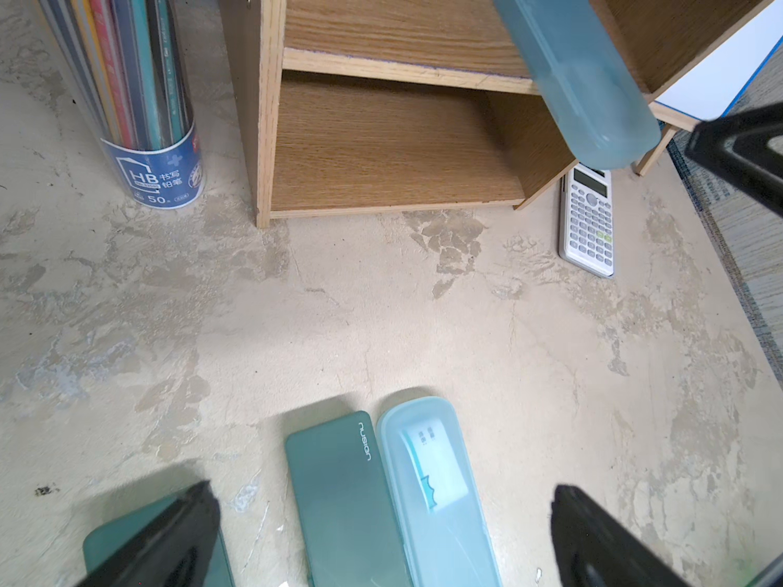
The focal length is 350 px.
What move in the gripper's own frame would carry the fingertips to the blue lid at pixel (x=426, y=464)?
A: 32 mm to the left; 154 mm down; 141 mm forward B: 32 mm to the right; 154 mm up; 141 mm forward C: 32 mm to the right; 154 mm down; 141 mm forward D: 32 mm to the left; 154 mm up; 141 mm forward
C
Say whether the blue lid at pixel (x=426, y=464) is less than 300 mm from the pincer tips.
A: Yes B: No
A
